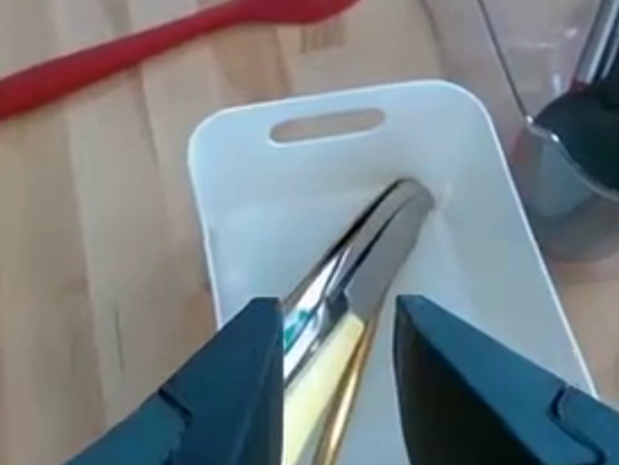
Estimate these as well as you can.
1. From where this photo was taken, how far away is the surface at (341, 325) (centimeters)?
It's roughly 31.7 centimetres from the lens.
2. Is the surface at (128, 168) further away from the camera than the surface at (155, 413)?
Yes
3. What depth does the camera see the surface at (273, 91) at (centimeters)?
The surface at (273, 91) sits about 43.4 centimetres away.
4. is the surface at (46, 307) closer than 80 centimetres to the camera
Yes
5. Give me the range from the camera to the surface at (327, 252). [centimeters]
About 35.3 centimetres from the camera.
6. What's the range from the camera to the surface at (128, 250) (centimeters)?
Approximately 38.2 centimetres.
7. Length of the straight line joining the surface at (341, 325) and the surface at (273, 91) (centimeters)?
Approximately 17.3 centimetres.
